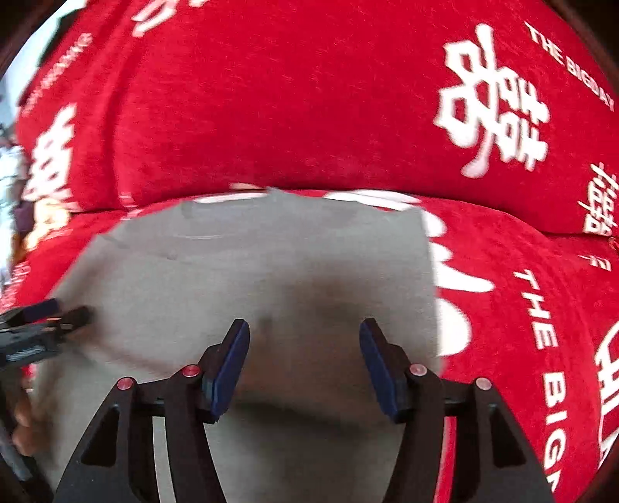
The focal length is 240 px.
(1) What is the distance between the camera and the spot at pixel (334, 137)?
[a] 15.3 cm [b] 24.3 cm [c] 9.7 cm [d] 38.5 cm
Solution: b
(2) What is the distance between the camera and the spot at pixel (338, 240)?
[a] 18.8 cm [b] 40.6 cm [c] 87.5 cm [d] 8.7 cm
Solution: a
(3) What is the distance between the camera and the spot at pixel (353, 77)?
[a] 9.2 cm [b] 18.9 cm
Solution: b
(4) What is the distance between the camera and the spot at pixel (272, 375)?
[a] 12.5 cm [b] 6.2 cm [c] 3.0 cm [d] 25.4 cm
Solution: a
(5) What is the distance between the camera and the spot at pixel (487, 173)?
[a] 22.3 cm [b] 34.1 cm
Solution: a
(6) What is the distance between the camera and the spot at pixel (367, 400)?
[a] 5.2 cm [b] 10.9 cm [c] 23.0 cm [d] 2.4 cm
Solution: b
